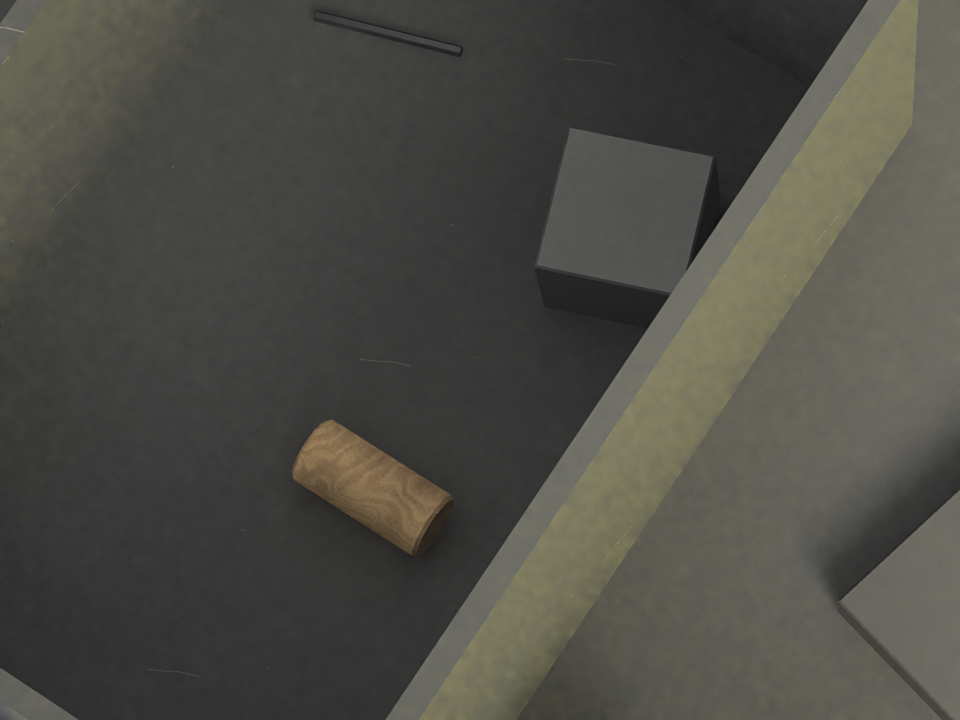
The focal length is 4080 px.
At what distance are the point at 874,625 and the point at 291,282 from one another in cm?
26.1

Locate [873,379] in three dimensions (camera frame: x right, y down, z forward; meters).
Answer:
(0.148, 0.007, 1.538)

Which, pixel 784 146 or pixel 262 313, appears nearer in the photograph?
pixel 784 146

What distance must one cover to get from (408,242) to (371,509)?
113mm

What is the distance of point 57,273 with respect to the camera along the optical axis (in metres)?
1.573

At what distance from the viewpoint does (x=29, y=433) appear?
1.558m

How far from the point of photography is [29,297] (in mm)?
1572

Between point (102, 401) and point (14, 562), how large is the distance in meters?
0.070

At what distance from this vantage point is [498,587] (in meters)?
1.356

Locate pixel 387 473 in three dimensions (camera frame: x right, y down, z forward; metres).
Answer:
(-0.034, 0.042, 1.516)

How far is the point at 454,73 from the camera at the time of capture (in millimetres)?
1580

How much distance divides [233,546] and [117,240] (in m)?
0.130

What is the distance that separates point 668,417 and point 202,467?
201mm

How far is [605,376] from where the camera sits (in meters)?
1.544

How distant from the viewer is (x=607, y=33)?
1.579 m

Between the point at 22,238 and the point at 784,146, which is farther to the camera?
the point at 22,238

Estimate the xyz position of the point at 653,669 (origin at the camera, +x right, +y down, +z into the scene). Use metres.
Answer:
(0.064, 0.115, 1.517)

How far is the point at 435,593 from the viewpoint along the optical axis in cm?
152.8

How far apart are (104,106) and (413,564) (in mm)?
208

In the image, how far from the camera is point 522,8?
1.585m
